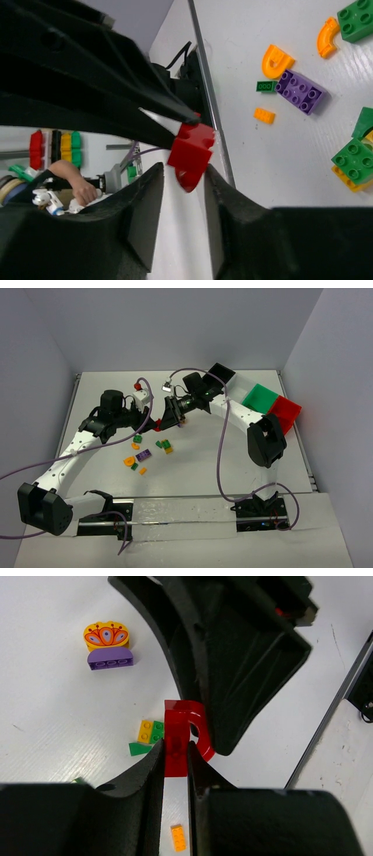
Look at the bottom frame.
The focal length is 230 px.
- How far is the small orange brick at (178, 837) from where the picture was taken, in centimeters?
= 32.8
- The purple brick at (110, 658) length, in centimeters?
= 6.2
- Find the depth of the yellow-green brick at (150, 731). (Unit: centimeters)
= 32.9
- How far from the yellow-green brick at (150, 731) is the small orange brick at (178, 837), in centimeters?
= 15.8
